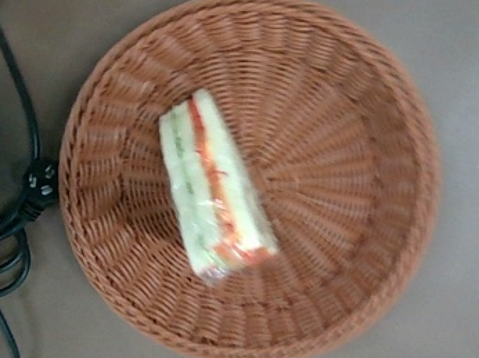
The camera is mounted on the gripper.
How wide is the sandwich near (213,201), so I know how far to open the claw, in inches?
about 2.2in
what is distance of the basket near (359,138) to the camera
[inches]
about 17.4in
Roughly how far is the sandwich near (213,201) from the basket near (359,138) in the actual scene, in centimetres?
about 14.7cm
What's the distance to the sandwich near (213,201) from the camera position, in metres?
about 0.367m
